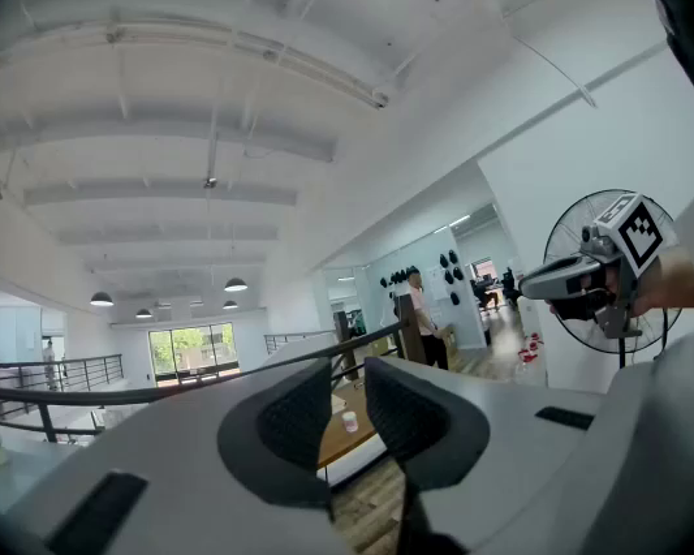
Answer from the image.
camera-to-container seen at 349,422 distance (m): 0.75
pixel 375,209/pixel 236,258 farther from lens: pixel 236,258
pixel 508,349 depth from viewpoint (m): 2.48
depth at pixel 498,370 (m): 2.03
